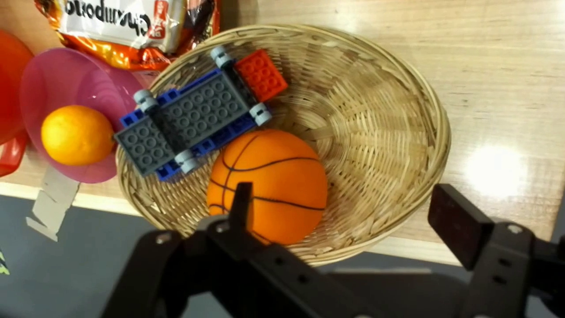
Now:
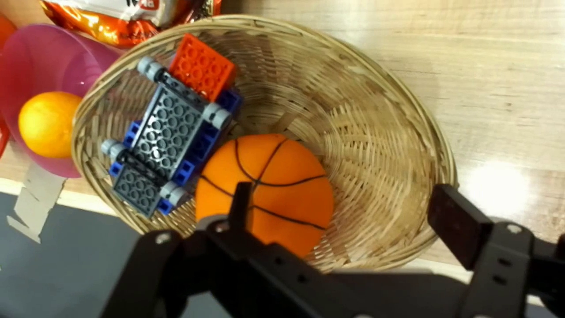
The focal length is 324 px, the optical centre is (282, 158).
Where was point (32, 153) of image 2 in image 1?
[53, 161]
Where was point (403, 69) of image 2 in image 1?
hidden
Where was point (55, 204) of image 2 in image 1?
[71, 205]
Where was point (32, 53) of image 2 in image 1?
[49, 73]
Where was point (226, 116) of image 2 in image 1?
moved
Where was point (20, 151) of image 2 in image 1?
[36, 159]
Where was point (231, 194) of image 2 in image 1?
[233, 191]
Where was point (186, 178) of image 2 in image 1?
moved
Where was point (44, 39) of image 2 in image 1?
[61, 62]
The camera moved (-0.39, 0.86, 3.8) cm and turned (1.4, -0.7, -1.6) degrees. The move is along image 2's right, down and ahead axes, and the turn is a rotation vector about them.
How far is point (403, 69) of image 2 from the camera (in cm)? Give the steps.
In image 1: hidden, so can't triangulate
Depth by eye ≈ 21.2 cm
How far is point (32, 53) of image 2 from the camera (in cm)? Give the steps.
In image 1: (49, 73)
Lens distortion: small
Without the rotation = (49, 73) rotated by (-1.4, 0.7, 1.6) degrees = (59, 76)
Disparity in x = 59 − 32 = 27 px
Pixels from centre = 59 − 282 = -223 px
Depth = (focal length × move right − pixels from centre × move ahead) / disparity = (324 × (-0.39) − (-223) × 3.8) / 27 = (-126.36 − (-847.4)) / 27 = 721.04 / 27 = 26.7 cm
